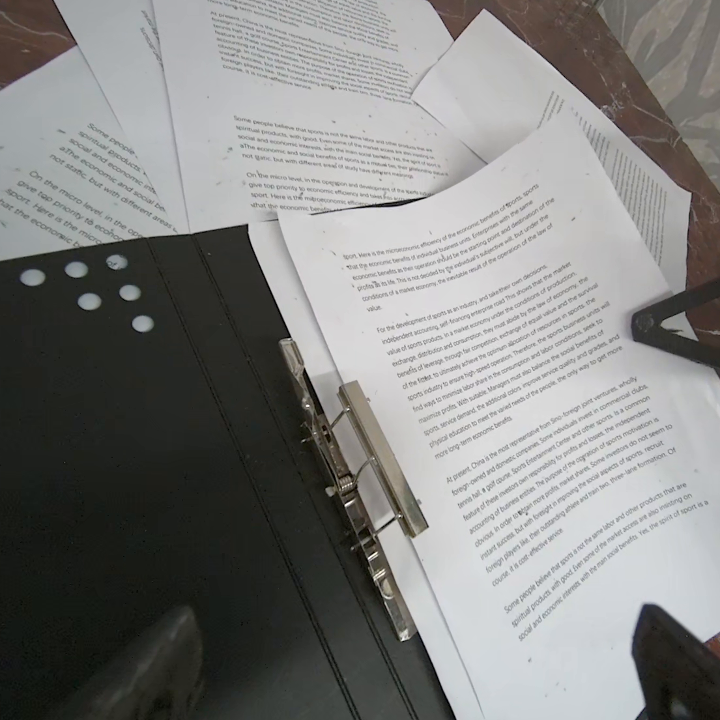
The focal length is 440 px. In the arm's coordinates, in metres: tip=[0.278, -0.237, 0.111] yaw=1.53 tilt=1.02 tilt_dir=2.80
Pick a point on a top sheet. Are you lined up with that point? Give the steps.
Top sheet: pixel (537, 432)
Where the gripper would land if lowered straight down: (304, 632)
Error right in the picture ≈ 0.127 m
Error up in the picture ≈ 0.096 m
Picture right, in the arm's axes = (cos(yaw), sin(yaw)) = (cos(1.53), sin(1.53)) = (0.041, 0.999)
Picture up, in the arm's axes = (-sin(yaw), cos(yaw)) = (-0.999, 0.041)
Move = error right × picture right + error up × picture up = 0.127 × (0.041, 0.999) + 0.096 × (-0.999, 0.041) = (-0.091, 0.131) m
Target = tip + move = (0.278, -0.237) + (-0.091, 0.131) = (0.187, -0.106) m
Distance to move = √((-0.091)² + 0.131²) = 0.160 m
Lined up (within 0.02 m)? 0.160 ≥ 0.02, so no
